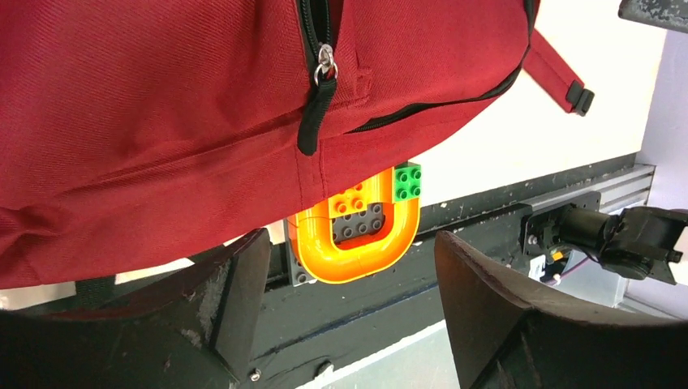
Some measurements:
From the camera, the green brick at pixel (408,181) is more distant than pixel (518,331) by 25.4 centimetres.
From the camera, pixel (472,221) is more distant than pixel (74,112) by 30.4 centimetres.
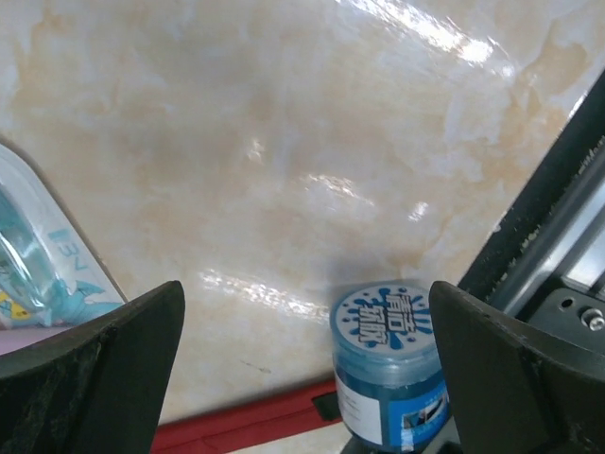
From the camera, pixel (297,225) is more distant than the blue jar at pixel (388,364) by 3.4 centimetres.
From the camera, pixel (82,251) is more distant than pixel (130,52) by 4.4 centimetres.
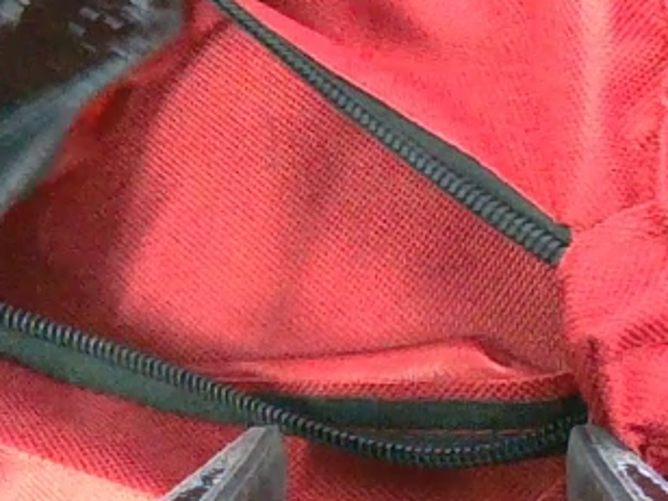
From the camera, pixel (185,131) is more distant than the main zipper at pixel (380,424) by 2.6 centimetres.
